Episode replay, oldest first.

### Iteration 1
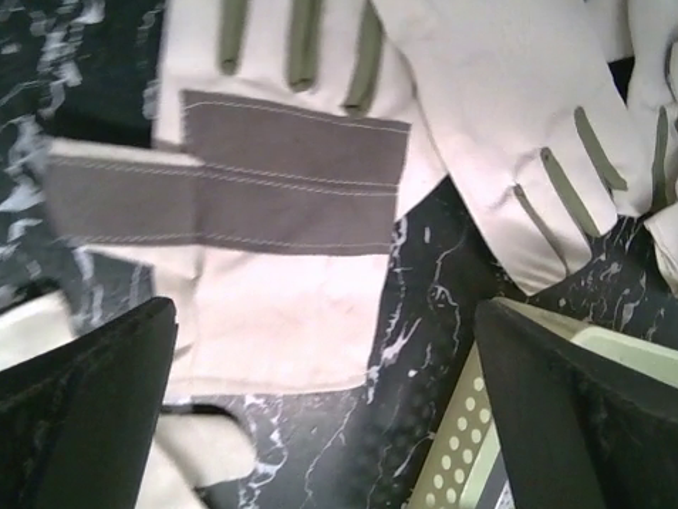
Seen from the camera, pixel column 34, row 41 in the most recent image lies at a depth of 23.6 cm.

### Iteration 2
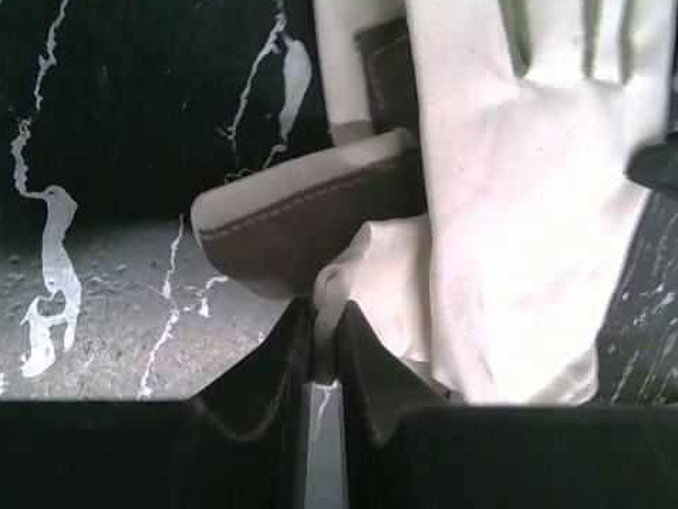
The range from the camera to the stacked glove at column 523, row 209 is 18.5 cm.
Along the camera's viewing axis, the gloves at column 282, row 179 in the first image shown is 28.5 cm out.
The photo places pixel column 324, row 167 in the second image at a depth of 15.8 cm.
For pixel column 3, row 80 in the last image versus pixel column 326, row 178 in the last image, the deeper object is pixel column 326, row 178 in the last image.
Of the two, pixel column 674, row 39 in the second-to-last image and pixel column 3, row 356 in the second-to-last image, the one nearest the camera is pixel column 3, row 356 in the second-to-last image.
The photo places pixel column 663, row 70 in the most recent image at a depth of 20.5 cm.
